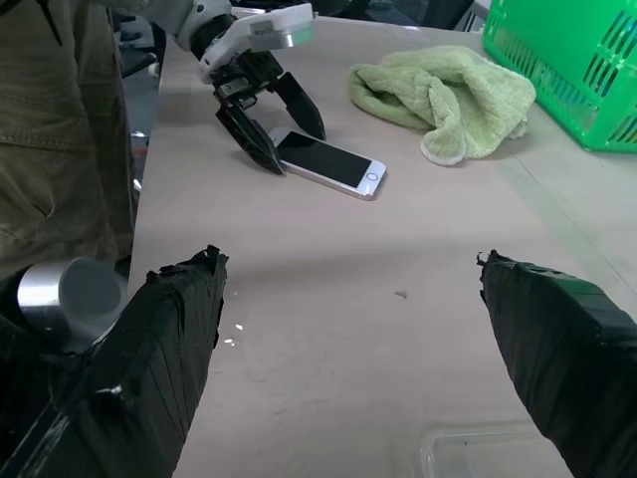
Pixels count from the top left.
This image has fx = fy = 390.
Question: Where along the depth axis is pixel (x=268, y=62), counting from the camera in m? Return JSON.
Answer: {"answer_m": 0.350}

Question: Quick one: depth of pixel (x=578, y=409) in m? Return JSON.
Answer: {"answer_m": 0.067}

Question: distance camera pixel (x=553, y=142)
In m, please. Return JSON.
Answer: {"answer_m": 0.481}

